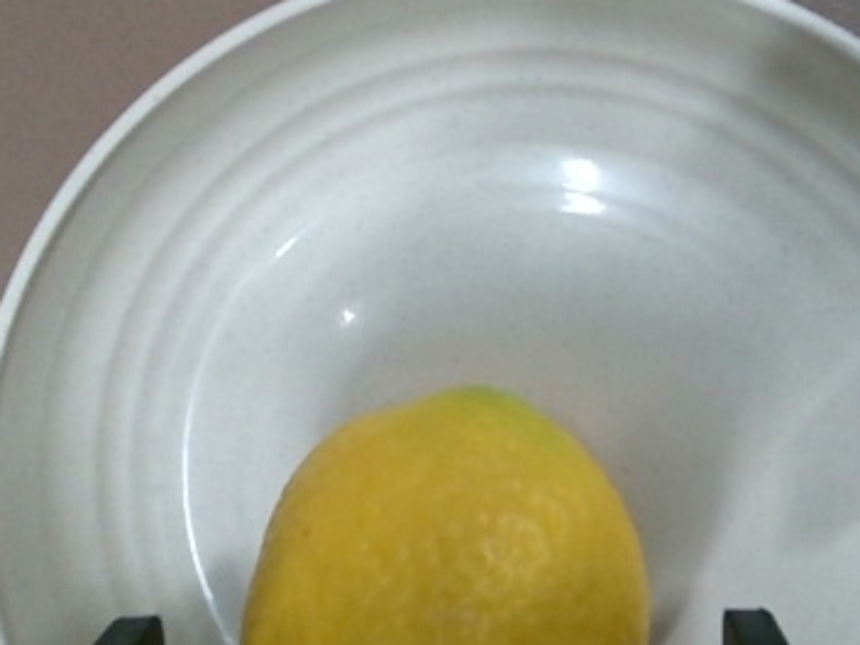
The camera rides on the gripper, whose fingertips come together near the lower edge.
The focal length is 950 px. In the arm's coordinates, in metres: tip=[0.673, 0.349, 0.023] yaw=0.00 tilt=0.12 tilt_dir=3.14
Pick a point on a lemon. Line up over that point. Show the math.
Lemon: pixel (445, 634)
Spot straight below the gripper: (446, 626)
Offset right in the image ≈ 0.006 m
Offset up in the image ≈ 0.015 m
Image right, in the arm's axes = (cos(yaw), sin(yaw)) = (cos(0.00), sin(0.00)) = (1.000, 0.000)
Image up, in the arm's axes = (-sin(yaw), cos(yaw)) = (0.000, 1.000)
Move = offset right × image right + offset up × image up = 0.006 × (1.000, 0.000) + 0.015 × (0.000, 1.000) = (0.006, 0.015) m
Goal = tip + move = (0.673, 0.349) + (0.006, 0.015) = (0.679, 0.364) m
Length of the move = √(0.006² + 0.015²) = 0.016 m
Lined up to begin with (within 0.02 m)? 0.016 < 0.02, so yes
